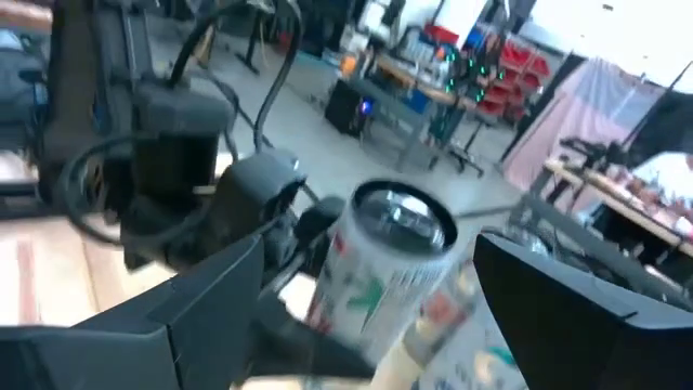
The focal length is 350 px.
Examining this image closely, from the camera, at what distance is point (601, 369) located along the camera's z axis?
6.2 centimetres

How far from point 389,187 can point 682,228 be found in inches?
109.31

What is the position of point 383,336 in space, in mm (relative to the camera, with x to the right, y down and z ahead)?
(21, 76, 185)

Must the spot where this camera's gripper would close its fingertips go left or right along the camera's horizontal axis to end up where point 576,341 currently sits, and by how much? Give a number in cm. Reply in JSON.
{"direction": "right", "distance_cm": 3.5}

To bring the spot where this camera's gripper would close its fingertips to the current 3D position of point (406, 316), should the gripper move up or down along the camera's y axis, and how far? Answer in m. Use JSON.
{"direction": "down", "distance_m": 0.046}

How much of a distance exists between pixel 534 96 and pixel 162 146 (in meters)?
4.51

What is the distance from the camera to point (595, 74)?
3501 millimetres

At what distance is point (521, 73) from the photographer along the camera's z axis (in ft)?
12.83

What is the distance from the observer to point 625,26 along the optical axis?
11.051 ft

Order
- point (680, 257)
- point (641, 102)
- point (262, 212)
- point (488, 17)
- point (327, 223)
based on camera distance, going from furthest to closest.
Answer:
1. point (488, 17)
2. point (641, 102)
3. point (680, 257)
4. point (327, 223)
5. point (262, 212)

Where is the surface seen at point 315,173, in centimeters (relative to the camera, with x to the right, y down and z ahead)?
(-22.5, -14.2, 275.8)

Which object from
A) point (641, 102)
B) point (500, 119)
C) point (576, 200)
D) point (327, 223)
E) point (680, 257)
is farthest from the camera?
point (500, 119)

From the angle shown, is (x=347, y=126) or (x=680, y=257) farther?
(x=347, y=126)

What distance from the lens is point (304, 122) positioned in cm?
358.3

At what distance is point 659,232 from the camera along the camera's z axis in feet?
6.75

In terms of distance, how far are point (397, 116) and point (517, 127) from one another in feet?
5.35

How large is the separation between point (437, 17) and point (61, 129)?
13.284 ft

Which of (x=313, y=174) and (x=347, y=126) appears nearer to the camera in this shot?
(x=313, y=174)

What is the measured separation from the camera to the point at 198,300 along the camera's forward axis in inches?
2.64

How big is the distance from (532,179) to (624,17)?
1.76 m

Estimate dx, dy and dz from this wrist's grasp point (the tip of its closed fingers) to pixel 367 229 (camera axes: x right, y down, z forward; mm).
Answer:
(0, -1, 55)

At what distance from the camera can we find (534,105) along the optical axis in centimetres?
398.6

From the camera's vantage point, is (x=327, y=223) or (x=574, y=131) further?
(x=574, y=131)

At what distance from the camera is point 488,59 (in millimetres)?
3560

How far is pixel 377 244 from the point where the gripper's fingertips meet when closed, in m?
0.05

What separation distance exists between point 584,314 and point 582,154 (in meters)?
3.15

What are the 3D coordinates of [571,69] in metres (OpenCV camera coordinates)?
(2.398, -1.289, 3.679)
